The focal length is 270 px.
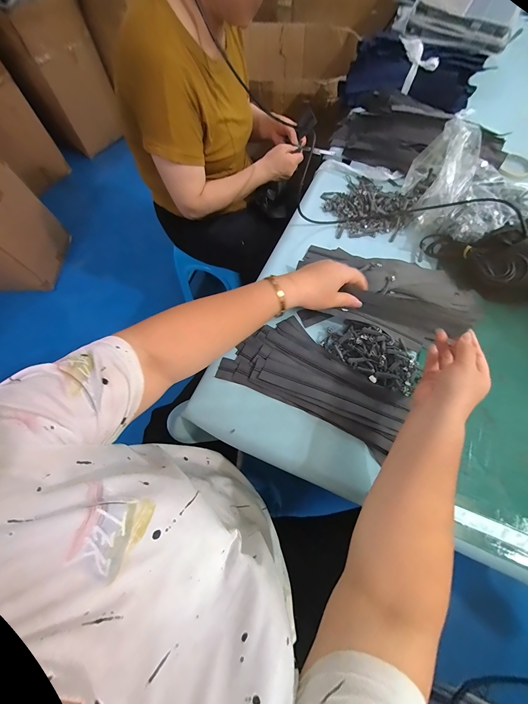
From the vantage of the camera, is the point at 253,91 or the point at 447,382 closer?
the point at 447,382

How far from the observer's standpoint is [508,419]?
0.42m

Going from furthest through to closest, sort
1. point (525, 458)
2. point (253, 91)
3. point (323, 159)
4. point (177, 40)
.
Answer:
point (253, 91) → point (323, 159) → point (177, 40) → point (525, 458)

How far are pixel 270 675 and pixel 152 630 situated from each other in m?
0.09

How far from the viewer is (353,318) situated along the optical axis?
19.49 inches

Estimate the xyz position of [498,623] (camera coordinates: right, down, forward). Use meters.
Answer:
(0.761, 0.882, 0.864)

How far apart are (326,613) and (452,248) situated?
0.62 meters

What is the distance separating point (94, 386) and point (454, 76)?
1.12 meters

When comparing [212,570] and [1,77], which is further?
[1,77]

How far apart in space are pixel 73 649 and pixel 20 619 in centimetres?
3.4

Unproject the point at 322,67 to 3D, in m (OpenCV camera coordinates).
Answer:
(0.272, -1.331, 1.247)

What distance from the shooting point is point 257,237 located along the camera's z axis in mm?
807

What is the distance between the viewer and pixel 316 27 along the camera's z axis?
1132 mm

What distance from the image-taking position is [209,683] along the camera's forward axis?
0.18m

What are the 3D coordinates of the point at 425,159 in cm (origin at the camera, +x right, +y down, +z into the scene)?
(37.5, -44.7, 62.1)

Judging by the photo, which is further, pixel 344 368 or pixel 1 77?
pixel 1 77

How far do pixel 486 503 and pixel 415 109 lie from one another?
2.820ft

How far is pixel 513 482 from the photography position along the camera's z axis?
0.38m

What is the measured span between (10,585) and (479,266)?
2.317ft

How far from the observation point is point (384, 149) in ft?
2.22

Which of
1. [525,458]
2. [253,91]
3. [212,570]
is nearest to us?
[212,570]

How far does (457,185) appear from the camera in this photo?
52.3 cm

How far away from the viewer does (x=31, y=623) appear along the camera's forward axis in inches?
5.73
